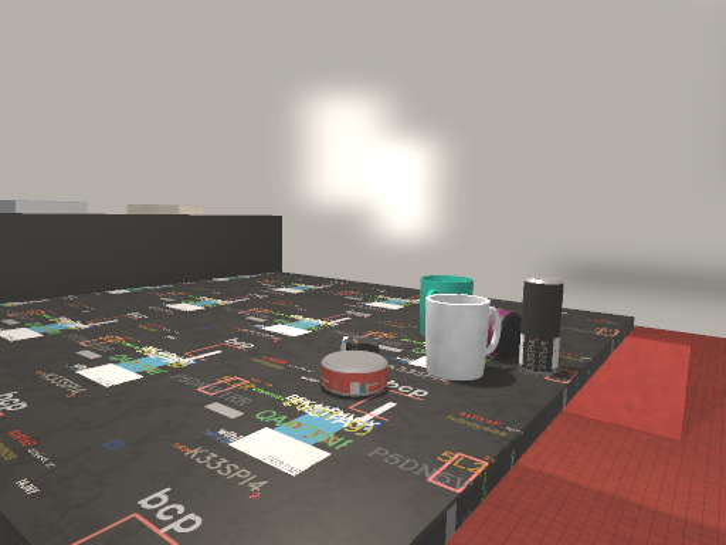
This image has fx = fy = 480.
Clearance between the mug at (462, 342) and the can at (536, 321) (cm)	2.8 cm
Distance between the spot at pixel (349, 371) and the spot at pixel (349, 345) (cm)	18.4 cm
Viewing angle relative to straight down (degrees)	83 deg
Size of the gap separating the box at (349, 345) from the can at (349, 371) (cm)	9.9 cm
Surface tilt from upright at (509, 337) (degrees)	0 deg
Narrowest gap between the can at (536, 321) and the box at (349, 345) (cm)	21.2 cm
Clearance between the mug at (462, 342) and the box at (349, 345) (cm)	8.9 cm
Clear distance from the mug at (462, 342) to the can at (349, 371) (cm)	7.1 cm
